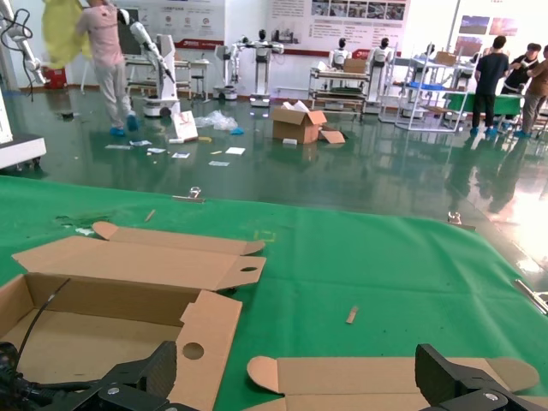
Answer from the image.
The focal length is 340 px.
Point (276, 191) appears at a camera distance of 2.84 m.
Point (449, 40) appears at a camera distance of 5.15 m.
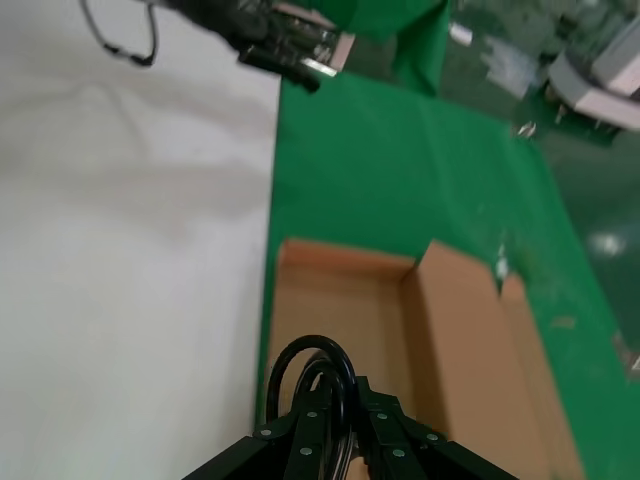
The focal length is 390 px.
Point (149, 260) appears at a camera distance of 0.45 m.
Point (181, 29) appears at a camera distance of 0.69 m.
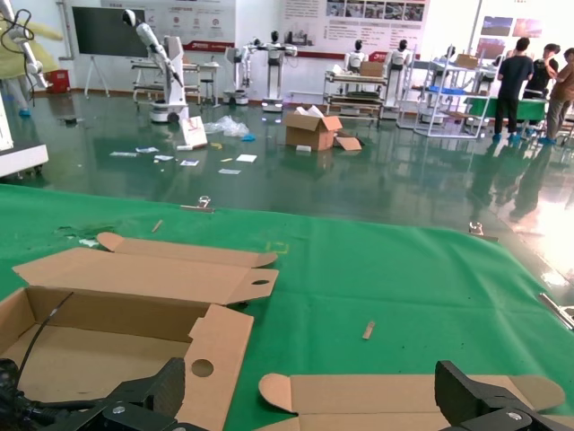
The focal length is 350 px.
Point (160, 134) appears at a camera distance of 4.35 m.
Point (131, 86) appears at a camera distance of 5.83 m.
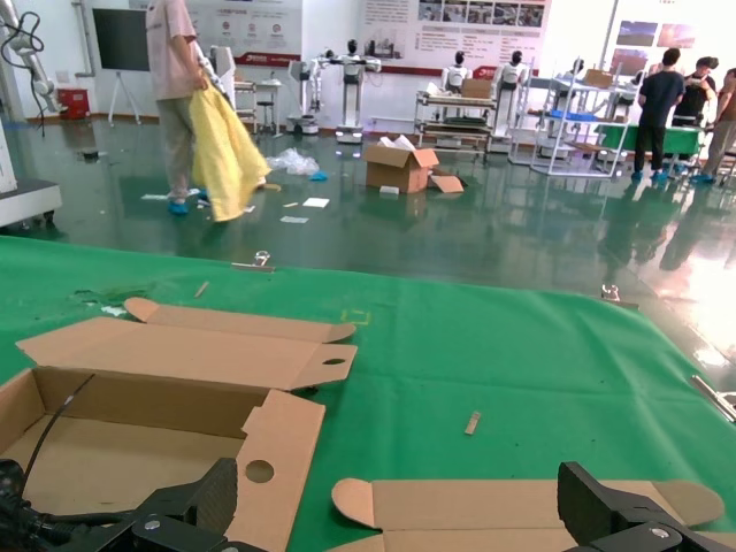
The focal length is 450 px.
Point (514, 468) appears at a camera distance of 0.40 m.
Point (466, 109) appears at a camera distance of 5.27 m.
